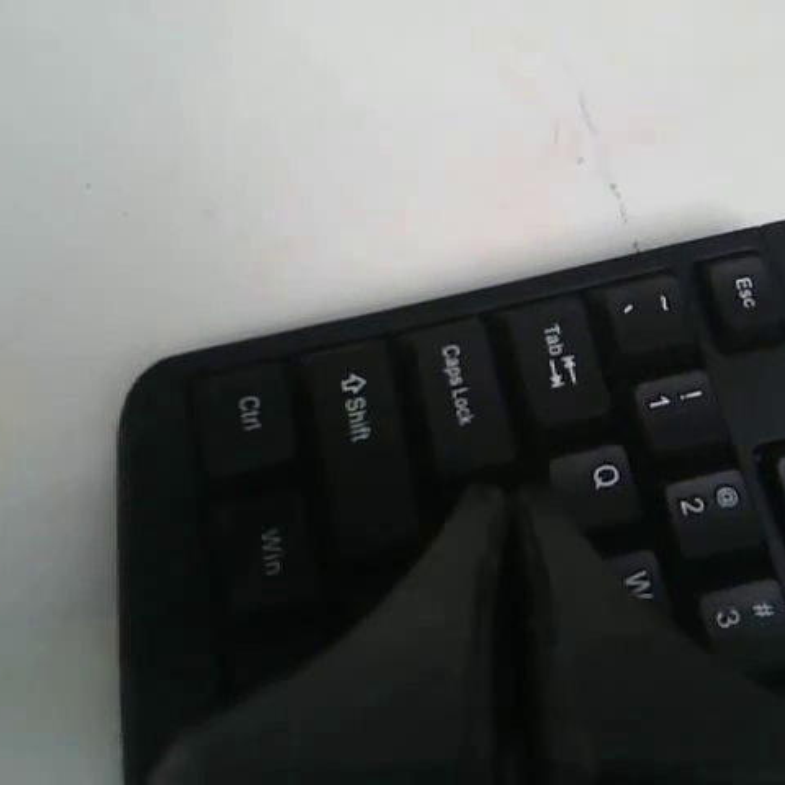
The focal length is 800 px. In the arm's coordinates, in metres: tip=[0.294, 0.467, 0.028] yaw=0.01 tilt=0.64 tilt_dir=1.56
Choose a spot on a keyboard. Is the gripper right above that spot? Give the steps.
Keyboard: pixel (684, 385)
Going straight down, the gripper lands at: (495, 587)
Offset right in the picture ≈ 0.034 m
Offset up in the picture ≈ 0.037 m
Picture right, in the arm's axes = (cos(yaw), sin(yaw)) = (cos(0.01), sin(0.01)) = (1.000, 0.010)
Picture up, in the arm's axes = (-sin(yaw), cos(yaw)) = (-0.010, 1.000)
Move = offset right × picture right + offset up × picture up = 0.034 × (1.000, 0.010) + 0.037 × (-0.010, 1.000) = (0.034, 0.037) m
Target = tip + move = (0.294, 0.467) + (0.034, 0.037) = (0.328, 0.504) m
Length of the move = √(0.034² + 0.037²) = 0.050 m
Lined up (within 0.02 m)? 0.050 ≥ 0.02, so no
